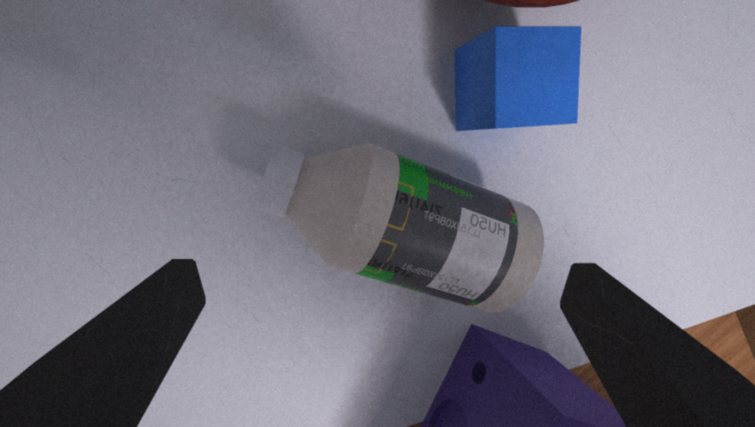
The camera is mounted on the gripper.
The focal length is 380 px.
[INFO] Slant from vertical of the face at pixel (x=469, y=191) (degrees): 33 deg
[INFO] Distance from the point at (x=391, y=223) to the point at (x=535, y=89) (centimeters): 9.4 cm
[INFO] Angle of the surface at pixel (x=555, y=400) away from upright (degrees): 0 deg
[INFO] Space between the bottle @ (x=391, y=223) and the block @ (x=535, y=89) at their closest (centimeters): 2.6 cm
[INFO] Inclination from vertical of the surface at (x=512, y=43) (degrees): 90 deg
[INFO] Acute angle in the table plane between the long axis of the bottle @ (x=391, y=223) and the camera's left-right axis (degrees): 21 deg
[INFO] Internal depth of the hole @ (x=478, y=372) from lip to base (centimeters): 0.8 cm
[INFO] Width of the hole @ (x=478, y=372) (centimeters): 1.3 cm
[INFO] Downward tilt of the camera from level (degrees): 73 deg
